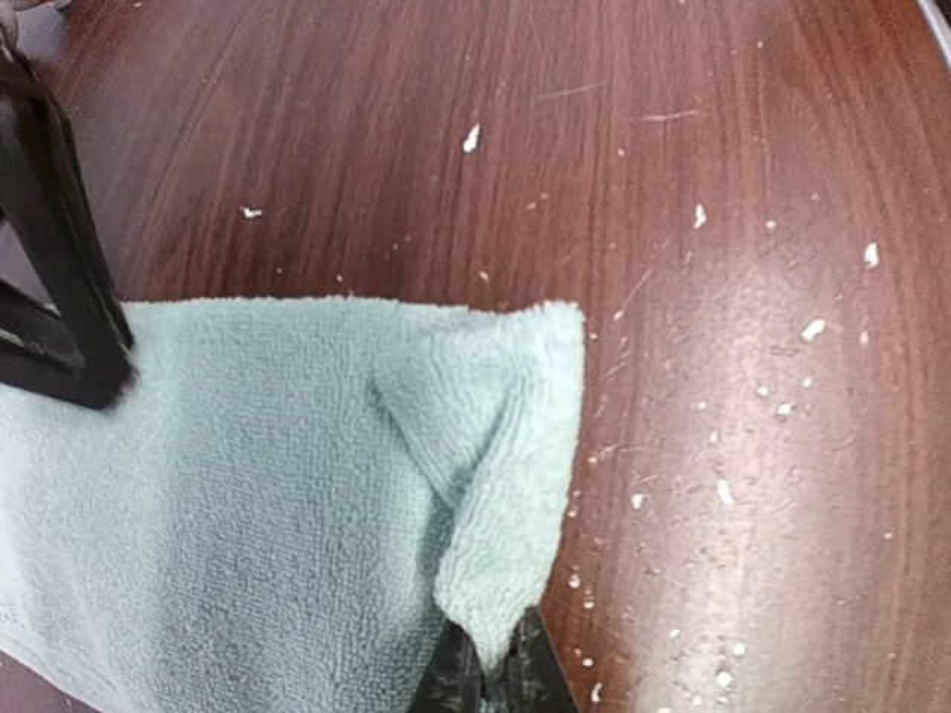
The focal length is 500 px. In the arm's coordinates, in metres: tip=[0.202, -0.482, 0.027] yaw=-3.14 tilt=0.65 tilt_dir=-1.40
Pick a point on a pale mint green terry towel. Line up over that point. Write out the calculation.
Pale mint green terry towel: at (223, 505)
Spot straight below the gripper: (493, 630)
Gap right in the image ≈ -0.067 m
Gap up in the image ≈ 0.022 m
Image right, in the arm's axes = (cos(yaw), sin(yaw)) = (cos(-3.14), sin(-3.14)) = (-1.000, -0.002)
Image up, in the arm's axes = (-sin(yaw), cos(yaw)) = (0.002, -1.000)
Move = gap right × image right + gap up × image up = -0.067 × (-1.000, -0.002) + 0.022 × (0.002, -1.000) = (0.067, -0.022) m
Target = tip + move = (0.202, -0.482) + (0.067, -0.022) = (0.269, -0.504) m
Length of the move = √(0.067² + (-0.022)²) = 0.071 m
Lined up before moving (within 0.02 m)? 0.071 ≥ 0.02, so no
